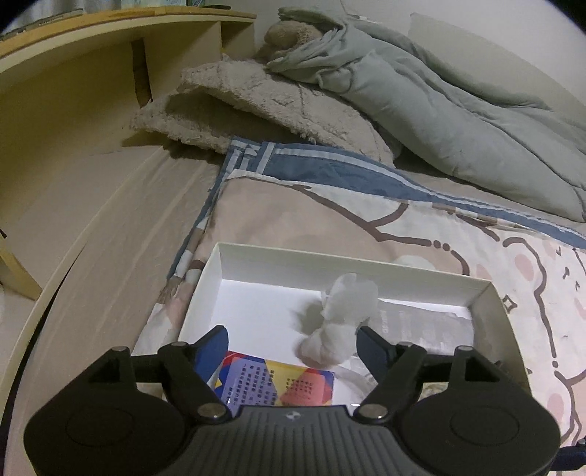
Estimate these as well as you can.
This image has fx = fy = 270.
At what distance from the camera does the spot at pixel (124,342) appear?
[A] 11.5 cm
[B] 23.4 cm
[C] 47.3 cm
[D] 95.9 cm
[B] 23.4 cm
At what distance from the camera does the spot at pixel (430,99) appear?
[A] 44.3 cm
[B] 30.4 cm
[A] 44.3 cm
At what distance from the camera does the spot at pixel (199,73) appear?
[A] 35.3 cm
[B] 21.9 cm
[A] 35.3 cm
At what distance from the camera does the spot at pixel (377,125) appear?
[A] 46.8 cm
[B] 203.1 cm
[C] 97.5 cm
[D] 22.5 cm
[A] 46.8 cm
